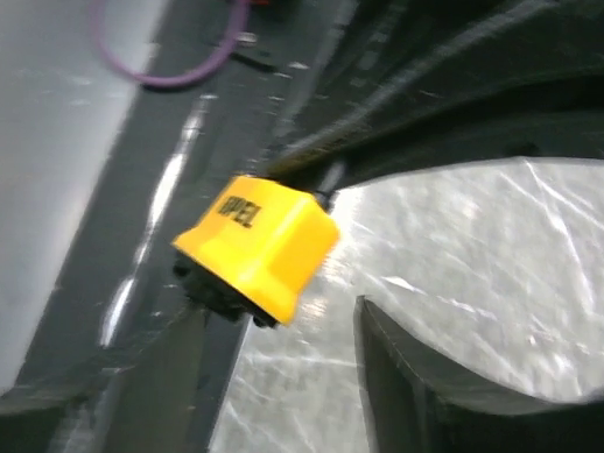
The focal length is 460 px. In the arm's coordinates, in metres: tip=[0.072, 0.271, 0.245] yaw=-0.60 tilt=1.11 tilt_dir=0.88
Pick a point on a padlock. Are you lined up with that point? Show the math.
Padlock: at (259, 248)
Where the gripper would land if lowered vertically: (276, 310)
Gap right in the picture ≈ -0.009 m
Gap up in the picture ≈ 0.015 m
Picture right, in the arm's axes = (cos(yaw), sin(yaw)) = (cos(-0.60), sin(-0.60)) = (0.825, -0.565)
Picture up, in the arm's axes = (-sin(yaw), cos(yaw)) = (0.565, 0.825)
Move = gap right · picture right + gap up · picture up = -0.009 · (0.825, -0.565) + 0.015 · (0.565, 0.825) = (0.001, 0.017) m
New position = tip + move = (0.072, 0.271) + (0.001, 0.017) = (0.073, 0.288) m
Distance to move = √(0.001² + 0.017²) = 0.017 m
Lined up (within 0.02 m)? 0.017 < 0.02, so yes
